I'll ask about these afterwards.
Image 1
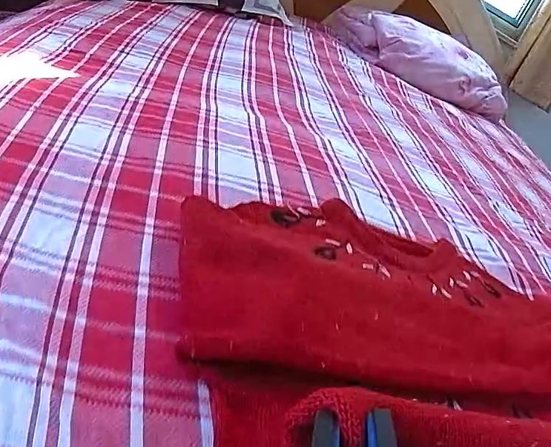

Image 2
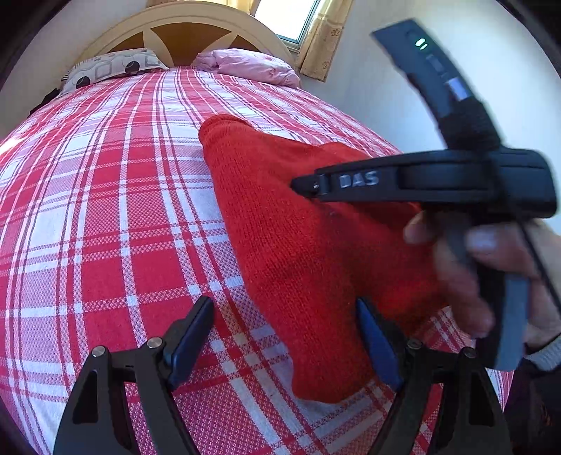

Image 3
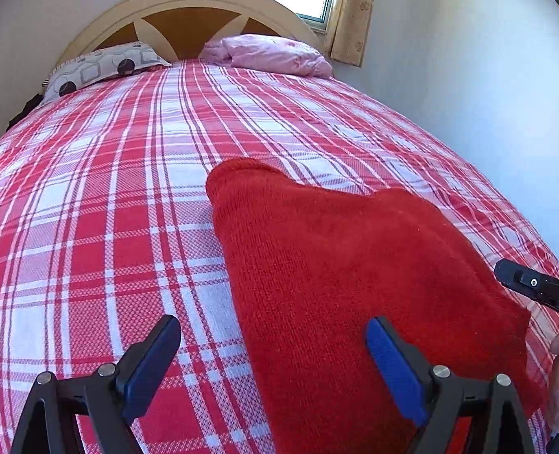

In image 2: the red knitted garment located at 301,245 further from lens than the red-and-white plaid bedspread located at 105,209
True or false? False.
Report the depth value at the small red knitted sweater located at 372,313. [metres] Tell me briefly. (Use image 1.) Maybe 0.348 m.
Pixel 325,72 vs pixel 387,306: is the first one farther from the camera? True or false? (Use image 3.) True.
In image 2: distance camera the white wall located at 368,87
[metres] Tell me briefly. It's about 1.569 m away.
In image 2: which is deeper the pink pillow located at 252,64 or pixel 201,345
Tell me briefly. the pink pillow located at 252,64
